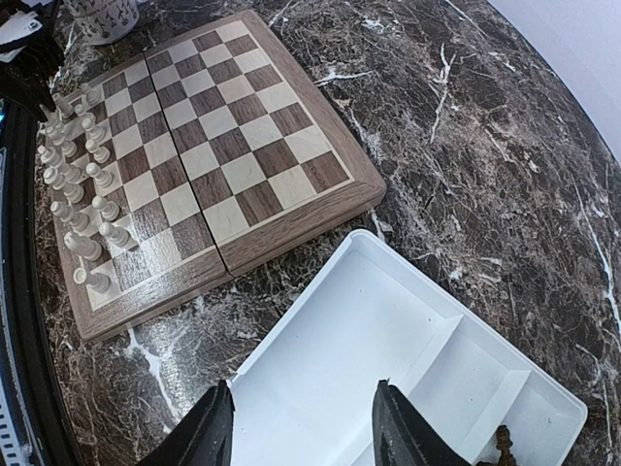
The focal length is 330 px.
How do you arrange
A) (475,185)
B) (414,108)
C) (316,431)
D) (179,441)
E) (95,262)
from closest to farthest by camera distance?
(179,441) → (316,431) → (95,262) → (475,185) → (414,108)

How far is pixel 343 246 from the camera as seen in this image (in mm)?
231

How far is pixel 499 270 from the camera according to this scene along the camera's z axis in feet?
0.868

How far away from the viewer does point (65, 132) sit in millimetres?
291

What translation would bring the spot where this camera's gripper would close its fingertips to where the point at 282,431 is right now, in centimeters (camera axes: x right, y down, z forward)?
(-1.5, 10.0, 13.1)

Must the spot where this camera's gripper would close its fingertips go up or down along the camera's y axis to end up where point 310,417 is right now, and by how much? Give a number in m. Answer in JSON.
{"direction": "down", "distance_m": 0.089}

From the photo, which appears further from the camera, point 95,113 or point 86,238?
point 95,113

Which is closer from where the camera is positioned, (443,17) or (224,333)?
(224,333)

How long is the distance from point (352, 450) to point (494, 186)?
0.894 ft

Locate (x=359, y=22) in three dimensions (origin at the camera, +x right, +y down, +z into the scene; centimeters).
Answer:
(7.4, -27.0, 36.4)

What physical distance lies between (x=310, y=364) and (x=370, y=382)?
48mm

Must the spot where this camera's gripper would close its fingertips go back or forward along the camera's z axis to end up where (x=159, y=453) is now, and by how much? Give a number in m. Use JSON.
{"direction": "back", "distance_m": 0.036}

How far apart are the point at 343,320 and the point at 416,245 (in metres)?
0.091

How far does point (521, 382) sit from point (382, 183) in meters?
0.200

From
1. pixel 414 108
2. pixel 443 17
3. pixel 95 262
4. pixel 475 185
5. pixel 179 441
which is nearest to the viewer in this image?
pixel 179 441

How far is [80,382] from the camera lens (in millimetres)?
236

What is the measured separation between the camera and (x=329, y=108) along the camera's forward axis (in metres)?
0.289

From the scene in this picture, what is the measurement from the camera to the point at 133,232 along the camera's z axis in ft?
0.831

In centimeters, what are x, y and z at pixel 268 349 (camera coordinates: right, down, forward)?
(-2.6, 8.9, 24.5)

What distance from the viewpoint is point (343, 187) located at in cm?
26.3

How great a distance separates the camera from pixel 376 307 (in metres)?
0.255

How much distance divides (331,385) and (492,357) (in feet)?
0.456

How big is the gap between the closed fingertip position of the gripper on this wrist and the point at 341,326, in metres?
0.161

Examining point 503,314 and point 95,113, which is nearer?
point 503,314

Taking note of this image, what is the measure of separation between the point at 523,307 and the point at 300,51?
0.357 metres

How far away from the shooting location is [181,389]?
236mm

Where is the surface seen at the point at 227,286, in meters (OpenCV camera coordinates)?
(-0.060, 0.044, 0.264)
